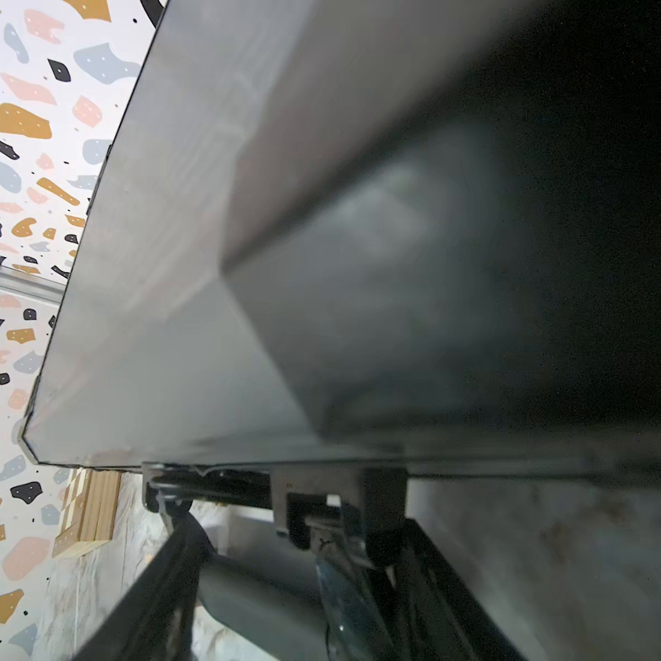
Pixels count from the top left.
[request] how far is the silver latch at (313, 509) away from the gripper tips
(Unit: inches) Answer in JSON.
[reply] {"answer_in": 0.3}
